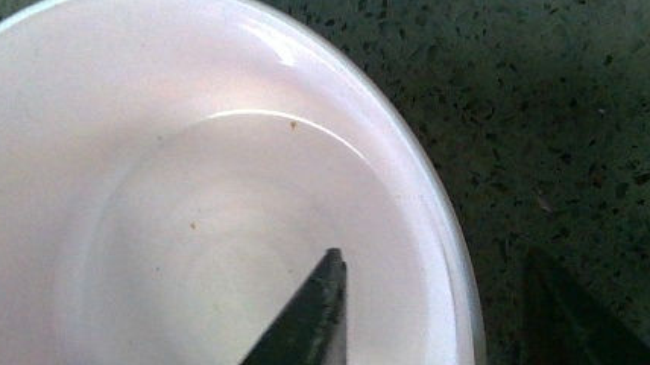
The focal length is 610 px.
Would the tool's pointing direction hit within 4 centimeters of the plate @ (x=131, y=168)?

No

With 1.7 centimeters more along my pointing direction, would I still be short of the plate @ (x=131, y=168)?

Yes

